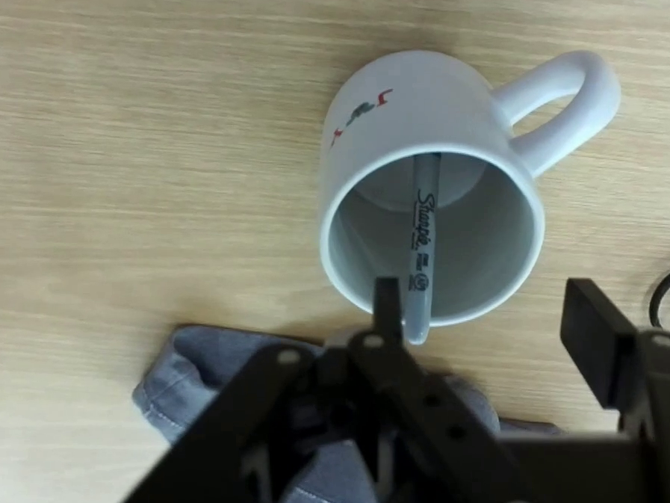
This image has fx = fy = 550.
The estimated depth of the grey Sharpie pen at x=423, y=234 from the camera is 9.7 in.
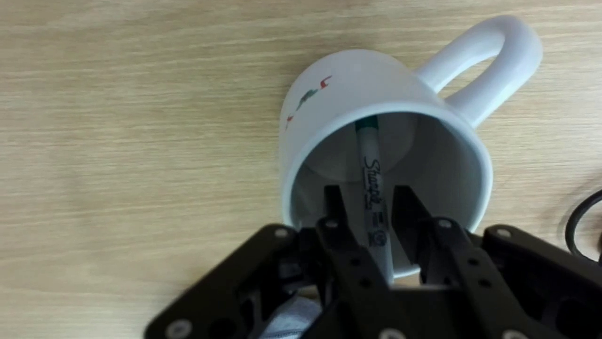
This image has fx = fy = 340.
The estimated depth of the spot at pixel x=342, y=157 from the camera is 9.8 in.
